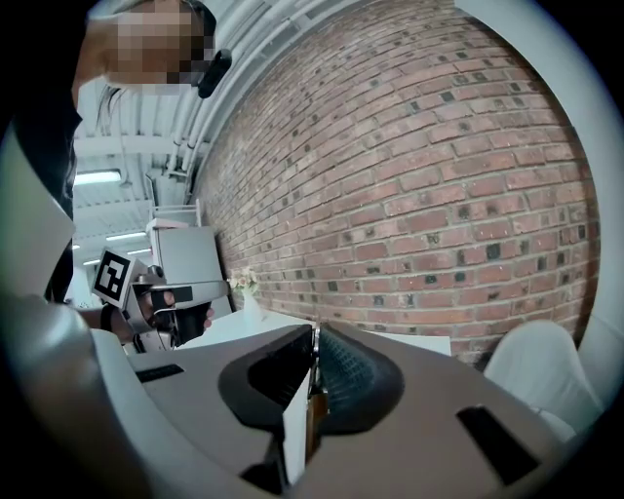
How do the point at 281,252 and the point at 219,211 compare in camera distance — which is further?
the point at 219,211

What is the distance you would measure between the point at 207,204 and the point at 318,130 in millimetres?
1772

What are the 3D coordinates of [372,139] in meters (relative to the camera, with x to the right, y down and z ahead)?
(0.197, -0.373, 0.410)

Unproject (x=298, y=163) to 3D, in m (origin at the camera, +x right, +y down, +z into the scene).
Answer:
(-0.071, -0.398, 0.614)

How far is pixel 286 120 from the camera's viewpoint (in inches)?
24.61

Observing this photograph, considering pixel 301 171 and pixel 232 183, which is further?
pixel 232 183

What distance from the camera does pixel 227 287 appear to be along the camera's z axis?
0.662 feet

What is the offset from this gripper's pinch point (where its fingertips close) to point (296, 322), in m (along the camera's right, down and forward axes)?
(-0.083, 0.313, 0.598)

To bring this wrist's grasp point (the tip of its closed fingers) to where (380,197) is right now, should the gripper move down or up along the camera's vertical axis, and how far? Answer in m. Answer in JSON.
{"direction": "up", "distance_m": 0.222}

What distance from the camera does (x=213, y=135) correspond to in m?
1.41

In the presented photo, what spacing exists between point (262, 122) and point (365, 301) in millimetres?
1166

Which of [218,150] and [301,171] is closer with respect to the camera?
[301,171]

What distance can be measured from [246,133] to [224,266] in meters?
1.25

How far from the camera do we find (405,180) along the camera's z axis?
1.244ft

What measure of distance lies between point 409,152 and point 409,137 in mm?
51

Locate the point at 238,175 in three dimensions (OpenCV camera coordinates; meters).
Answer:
(-0.581, -0.568, 0.983)

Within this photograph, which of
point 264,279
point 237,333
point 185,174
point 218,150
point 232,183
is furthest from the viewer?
point 185,174

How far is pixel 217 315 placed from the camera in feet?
3.91

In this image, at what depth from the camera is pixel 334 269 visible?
580 millimetres

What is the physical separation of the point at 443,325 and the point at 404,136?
0.61 m

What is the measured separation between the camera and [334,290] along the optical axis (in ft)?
1.95

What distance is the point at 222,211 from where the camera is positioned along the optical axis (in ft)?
4.11

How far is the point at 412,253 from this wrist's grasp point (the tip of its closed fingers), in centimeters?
42.4

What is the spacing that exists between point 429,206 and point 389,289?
29.1 cm

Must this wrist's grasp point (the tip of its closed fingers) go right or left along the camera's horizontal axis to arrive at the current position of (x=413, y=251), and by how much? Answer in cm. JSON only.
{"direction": "right", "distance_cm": 30.6}

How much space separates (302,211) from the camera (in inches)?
25.14

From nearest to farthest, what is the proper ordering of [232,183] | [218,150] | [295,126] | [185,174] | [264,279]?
[295,126] → [264,279] → [232,183] → [218,150] → [185,174]
